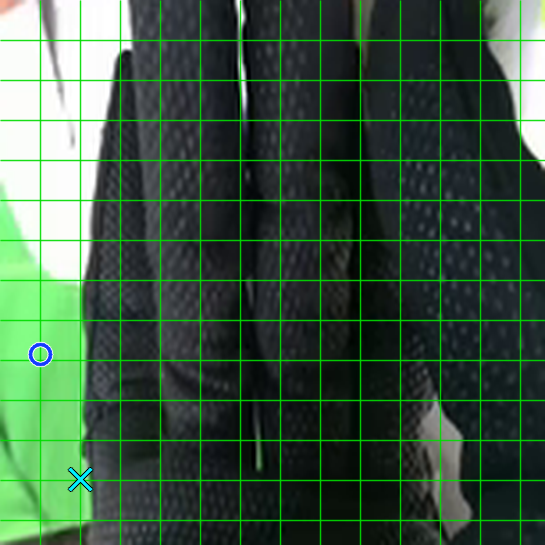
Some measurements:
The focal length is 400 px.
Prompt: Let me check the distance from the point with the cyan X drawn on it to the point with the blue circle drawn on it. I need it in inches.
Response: Best guess: 10.2 inches.

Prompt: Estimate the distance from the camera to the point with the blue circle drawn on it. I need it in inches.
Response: The depth is 41.7 inches.

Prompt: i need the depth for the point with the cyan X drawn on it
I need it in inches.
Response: Estimated at 46.0 inches.

